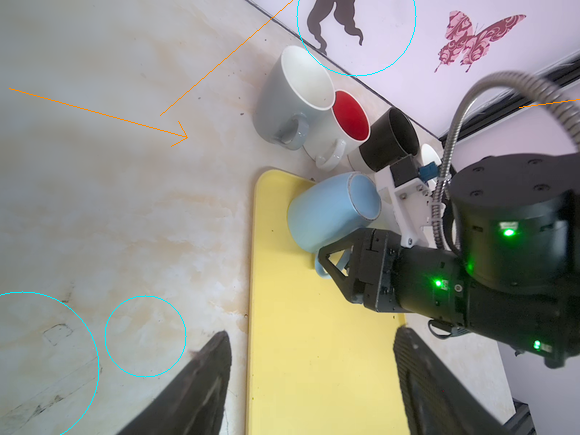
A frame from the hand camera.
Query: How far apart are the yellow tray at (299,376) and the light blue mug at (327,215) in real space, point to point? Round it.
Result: 0.17 m
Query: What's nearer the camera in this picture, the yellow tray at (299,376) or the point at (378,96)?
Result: the yellow tray at (299,376)
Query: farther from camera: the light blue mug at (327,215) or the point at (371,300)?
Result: the light blue mug at (327,215)
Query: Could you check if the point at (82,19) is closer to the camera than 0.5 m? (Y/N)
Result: Y
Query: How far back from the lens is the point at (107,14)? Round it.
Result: 0.28 m
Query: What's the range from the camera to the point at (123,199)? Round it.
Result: 0.24 m
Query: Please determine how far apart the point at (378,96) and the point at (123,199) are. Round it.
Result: 0.59 m
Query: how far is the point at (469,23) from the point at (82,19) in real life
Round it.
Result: 0.70 m
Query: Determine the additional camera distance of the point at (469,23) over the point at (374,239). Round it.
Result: 0.28 m
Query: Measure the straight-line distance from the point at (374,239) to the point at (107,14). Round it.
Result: 0.36 m
